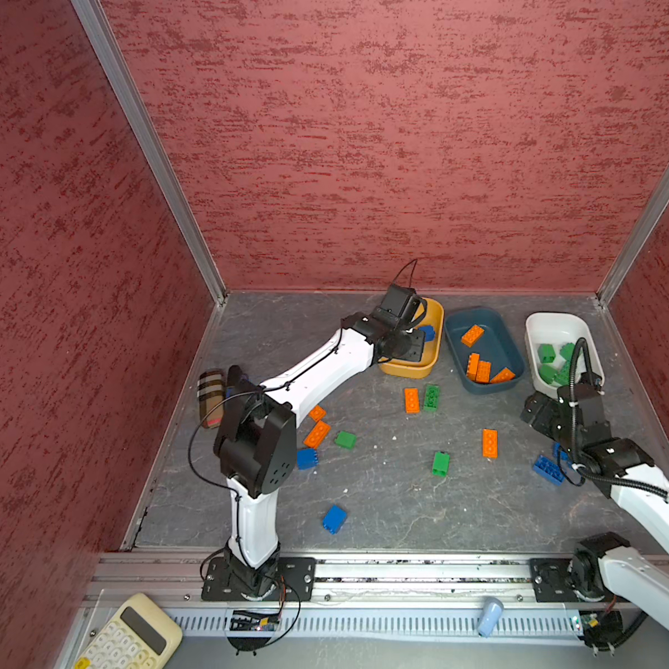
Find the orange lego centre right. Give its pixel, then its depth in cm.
(505, 374), 104.3 cm
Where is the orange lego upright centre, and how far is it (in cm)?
(412, 403), 99.4 cm
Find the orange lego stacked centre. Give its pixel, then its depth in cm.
(472, 363), 104.7 cm
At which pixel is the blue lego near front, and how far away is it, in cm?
(334, 517), 83.3 cm
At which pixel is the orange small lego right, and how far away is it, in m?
(483, 375), 1.041 m
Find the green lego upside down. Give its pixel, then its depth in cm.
(432, 392), 100.3 cm
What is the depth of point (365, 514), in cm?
83.3
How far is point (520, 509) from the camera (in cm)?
84.5
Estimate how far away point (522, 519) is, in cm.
83.3
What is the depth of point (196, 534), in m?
0.805
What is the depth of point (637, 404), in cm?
104.4
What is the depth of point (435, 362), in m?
1.007
